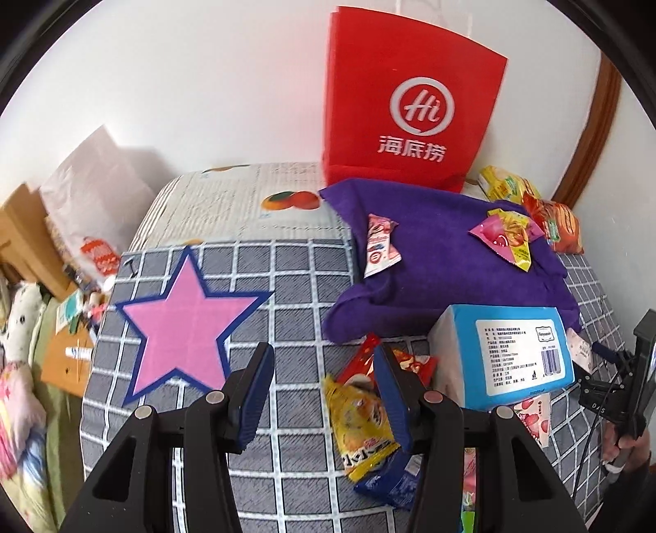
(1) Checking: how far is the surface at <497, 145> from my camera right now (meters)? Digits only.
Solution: 0.380
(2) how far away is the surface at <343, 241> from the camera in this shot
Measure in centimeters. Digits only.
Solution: 30.0
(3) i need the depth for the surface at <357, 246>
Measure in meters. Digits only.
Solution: 0.255
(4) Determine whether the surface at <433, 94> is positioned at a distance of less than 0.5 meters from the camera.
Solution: Yep.
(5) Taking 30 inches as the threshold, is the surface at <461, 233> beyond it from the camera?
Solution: Nope.
